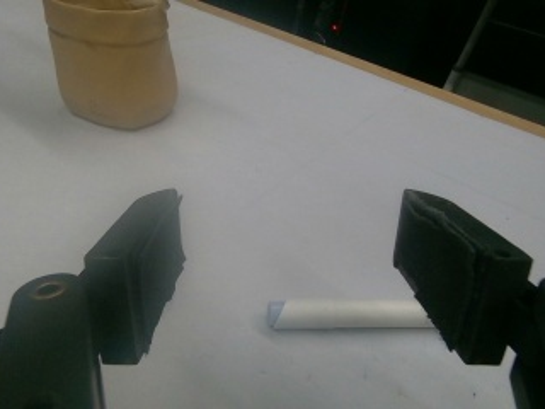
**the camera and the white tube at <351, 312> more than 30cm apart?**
no

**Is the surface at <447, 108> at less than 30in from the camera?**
yes

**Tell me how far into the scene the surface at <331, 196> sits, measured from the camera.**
The depth is 23.9cm.

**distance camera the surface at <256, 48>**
I'd estimate 43.7cm.

